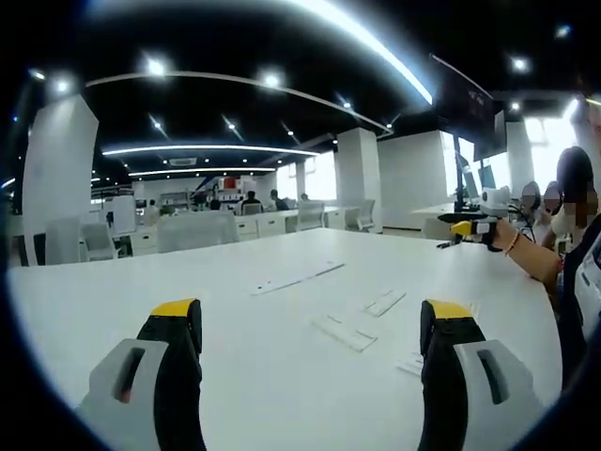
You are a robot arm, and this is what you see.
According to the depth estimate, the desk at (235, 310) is 395 millimeters from the camera.
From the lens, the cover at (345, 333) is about 289 millimeters away.
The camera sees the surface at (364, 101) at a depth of 3113 millimeters.
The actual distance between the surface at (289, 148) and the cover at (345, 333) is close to 5502 millimeters.
